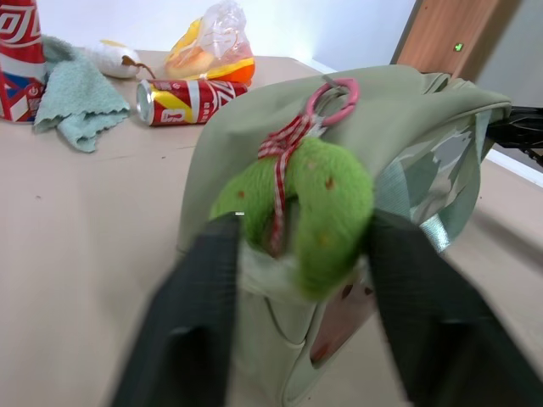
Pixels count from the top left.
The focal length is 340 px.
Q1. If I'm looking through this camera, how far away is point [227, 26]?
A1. 429 mm

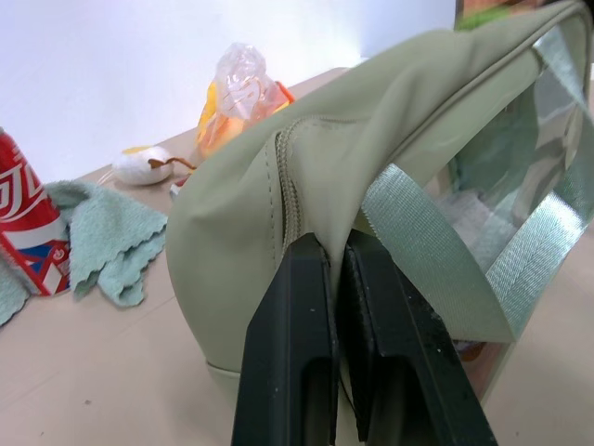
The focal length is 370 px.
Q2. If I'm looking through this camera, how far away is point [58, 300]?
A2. 319 mm

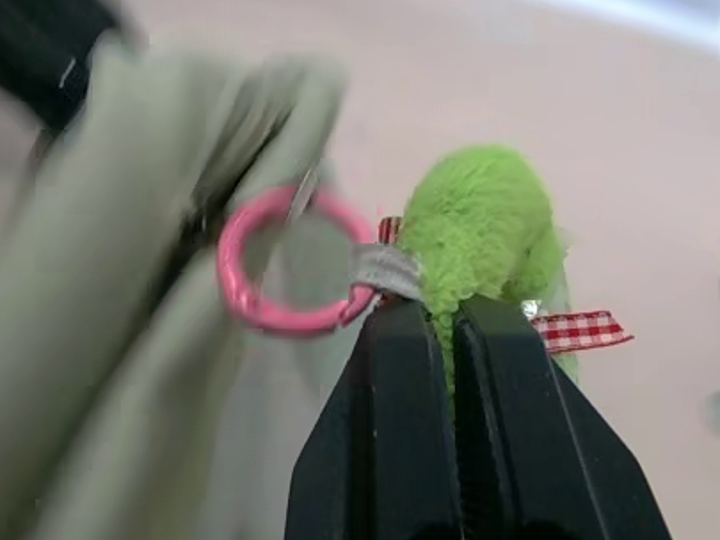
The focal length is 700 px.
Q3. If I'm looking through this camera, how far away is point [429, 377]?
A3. 73 mm

